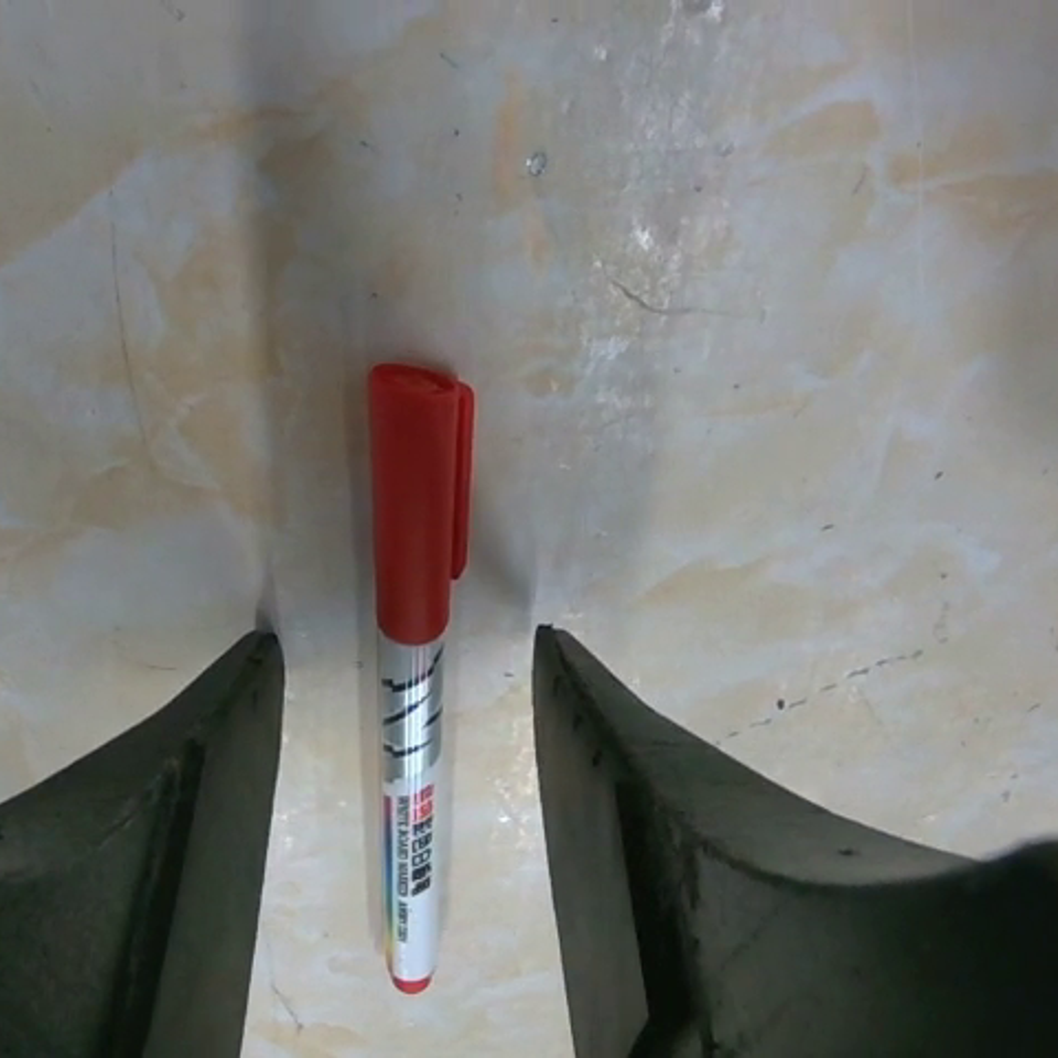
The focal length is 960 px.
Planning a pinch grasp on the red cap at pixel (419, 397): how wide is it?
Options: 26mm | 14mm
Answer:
14mm
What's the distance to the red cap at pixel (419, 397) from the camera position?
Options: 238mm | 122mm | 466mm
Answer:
122mm
